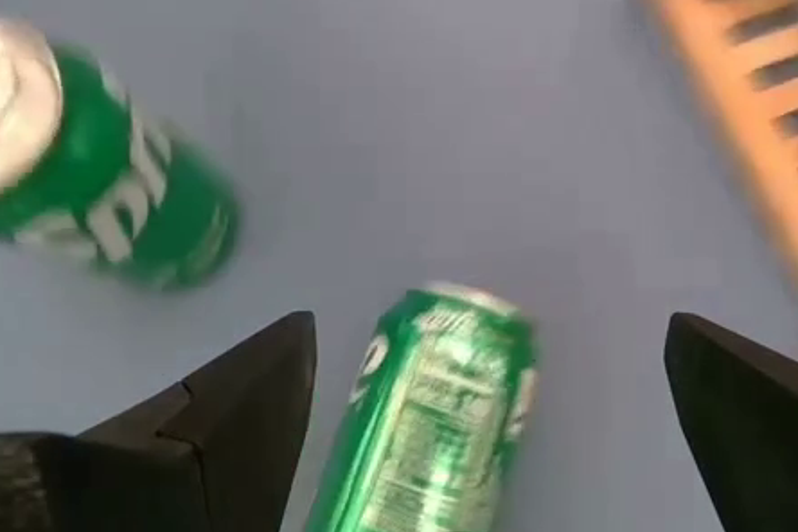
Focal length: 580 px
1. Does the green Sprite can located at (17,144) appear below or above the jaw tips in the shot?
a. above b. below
a. above
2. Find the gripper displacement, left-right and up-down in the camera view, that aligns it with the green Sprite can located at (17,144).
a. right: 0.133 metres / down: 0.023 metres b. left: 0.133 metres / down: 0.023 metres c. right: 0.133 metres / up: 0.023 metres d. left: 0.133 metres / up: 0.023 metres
d. left: 0.133 metres / up: 0.023 metres
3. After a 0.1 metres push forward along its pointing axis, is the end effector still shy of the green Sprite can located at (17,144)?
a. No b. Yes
a. No
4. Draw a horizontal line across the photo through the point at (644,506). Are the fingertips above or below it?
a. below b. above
b. above
